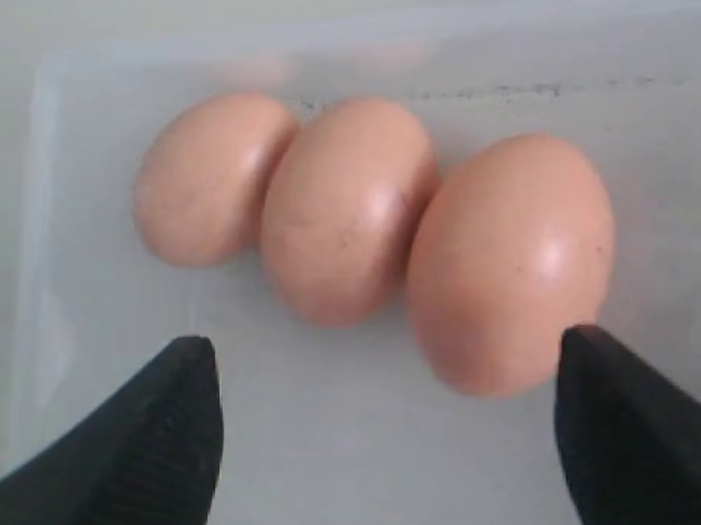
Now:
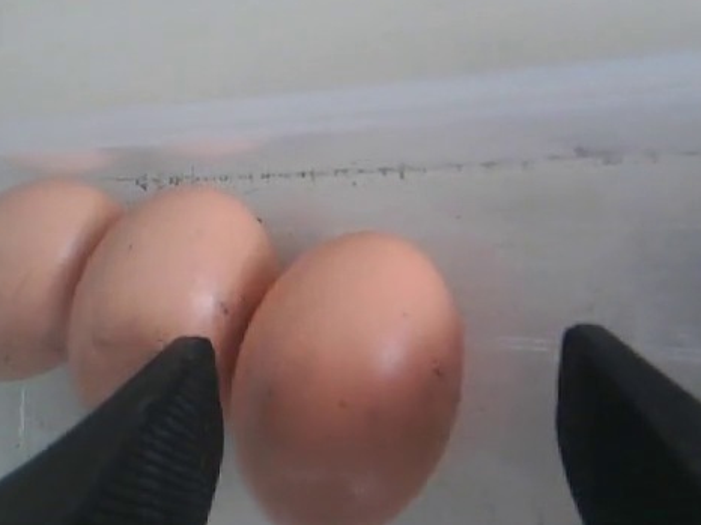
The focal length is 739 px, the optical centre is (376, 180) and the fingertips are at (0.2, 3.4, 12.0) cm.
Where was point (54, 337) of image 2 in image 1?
[245, 230]
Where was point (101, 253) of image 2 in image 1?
[296, 152]
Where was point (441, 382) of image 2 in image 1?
[601, 259]
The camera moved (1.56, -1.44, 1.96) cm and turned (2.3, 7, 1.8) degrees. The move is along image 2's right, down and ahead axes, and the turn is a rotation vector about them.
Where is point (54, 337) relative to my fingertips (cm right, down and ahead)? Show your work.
Match in image 1: (245, 230)
Lens distortion: small
With the camera's turn undone = (245, 230) rotated by (-2.3, -7, -1.8) degrees = (151, 268)
Disparity in x = 151 − 54 = 97 px
Pixels from centre = 151 − 376 = -225 px
Depth = (focal length × move right − pixels from centre × move ahead) / disparity = (739 × 1.56 − (-225) × 1.96) / 97 = (1152.84 − (-441)) / 97 = 1593.84 / 97 = 16.4 cm
Right of the camera = (x − centre x) × depth / focal length = (54 − 376) × 16.4 / 739 = -7.1 cm
Down from the camera = (y − centre y) × depth / focal length = (337 − 180) × 16.4 / 739 = 3.5 cm
From the fingertips = (right, down, depth) − fingertips = (-7.1, 3.5, 16.4) − (0.2, 3.4, 12.0) = (-7.3, 0.1, 4.4) cm
Is that point where the fingertips would close? no
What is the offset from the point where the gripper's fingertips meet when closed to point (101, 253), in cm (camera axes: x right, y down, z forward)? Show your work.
Match in image 1: (296, 152)
Lens distortion: small
With the camera's turn undone = (296, 152) rotated by (-2.3, -7, -1.8) degrees = (203, 185)
Disparity in x = 203 − 101 = 102 px
Pixels from centre = 203 − 376 = -173 px
Depth = (focal length × move right − pixels from centre × move ahead) / disparity = (739 × 1.56 − (-173) × 1.96) / 102 = (1152.84 − (-339.08)) / 102 = 1491.92 / 102 = 14.6 cm
Right of the camera = (x − centre x) × depth / focal length = (101 − 376) × 14.6 / 739 = -5.4 cm
Down from the camera = (y − centre y) × depth / focal length = (253 − 180) × 14.6 / 739 = 1.4 cm
From the fingertips = (right, down, depth) − fingertips = (-5.4, 1.4, 14.6) − (0.2, 3.4, 12.0) = (-5.6, -2.0, 2.6) cm
Is that point where the fingertips would close? no
